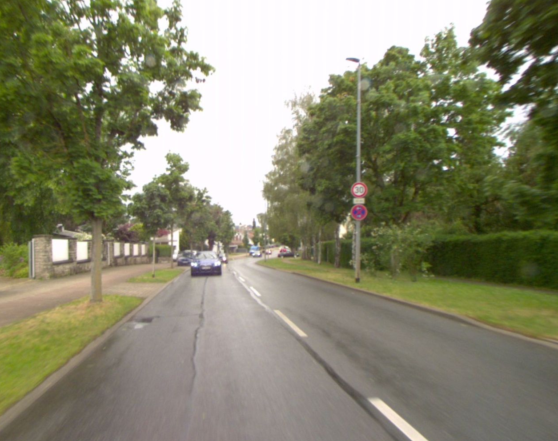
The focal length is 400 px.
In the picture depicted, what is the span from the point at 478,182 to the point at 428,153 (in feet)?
32.1

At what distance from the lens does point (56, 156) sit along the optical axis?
966 centimetres

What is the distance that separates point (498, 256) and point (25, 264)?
75.9ft

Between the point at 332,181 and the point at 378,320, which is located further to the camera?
the point at 332,181

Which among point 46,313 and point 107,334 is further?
point 46,313

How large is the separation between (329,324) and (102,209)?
5.94 meters

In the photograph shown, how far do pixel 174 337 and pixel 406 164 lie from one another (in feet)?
46.2

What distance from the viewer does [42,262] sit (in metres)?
16.3

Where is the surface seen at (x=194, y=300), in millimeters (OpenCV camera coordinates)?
(-2749, 2520, 12230)

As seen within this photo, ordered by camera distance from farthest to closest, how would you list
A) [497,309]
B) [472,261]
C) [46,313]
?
[472,261] > [497,309] > [46,313]

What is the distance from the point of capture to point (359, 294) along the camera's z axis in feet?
45.6

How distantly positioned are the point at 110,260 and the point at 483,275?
914 inches

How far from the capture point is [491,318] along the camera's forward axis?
9.58 meters

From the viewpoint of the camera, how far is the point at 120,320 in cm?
847

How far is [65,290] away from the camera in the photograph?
13.9 meters

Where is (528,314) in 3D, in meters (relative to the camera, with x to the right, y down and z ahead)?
(5.63, 2.24, 10.54)

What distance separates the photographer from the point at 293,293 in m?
15.0

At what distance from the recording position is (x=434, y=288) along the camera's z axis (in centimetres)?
1721

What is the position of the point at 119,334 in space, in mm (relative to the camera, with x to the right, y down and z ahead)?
(-3125, 2213, 7261)

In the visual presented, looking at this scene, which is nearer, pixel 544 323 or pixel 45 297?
pixel 544 323

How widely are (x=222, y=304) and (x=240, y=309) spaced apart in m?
1.17

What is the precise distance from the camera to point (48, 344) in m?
6.01

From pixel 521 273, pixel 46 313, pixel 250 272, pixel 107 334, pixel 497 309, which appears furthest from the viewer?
pixel 250 272
